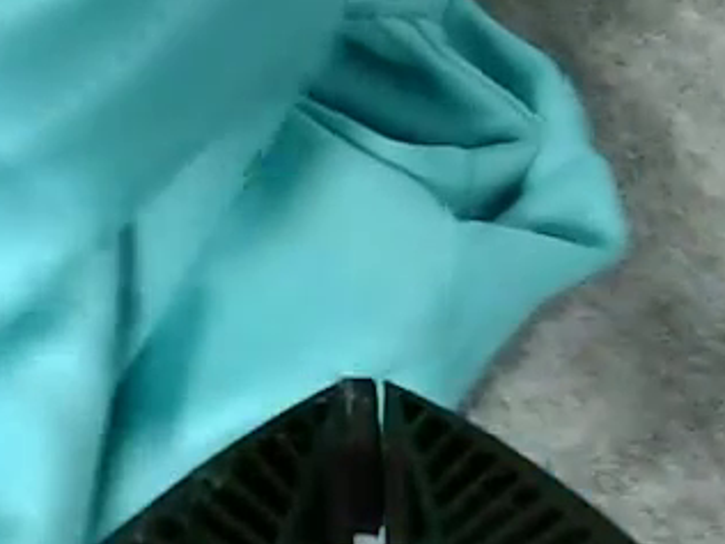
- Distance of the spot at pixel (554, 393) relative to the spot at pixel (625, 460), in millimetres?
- about 16 millimetres
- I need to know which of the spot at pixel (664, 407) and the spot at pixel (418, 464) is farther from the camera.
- the spot at pixel (664, 407)
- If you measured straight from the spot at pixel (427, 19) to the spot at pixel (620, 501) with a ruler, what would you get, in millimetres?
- about 85 millimetres
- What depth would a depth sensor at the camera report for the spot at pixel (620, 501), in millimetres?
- about 173 millimetres
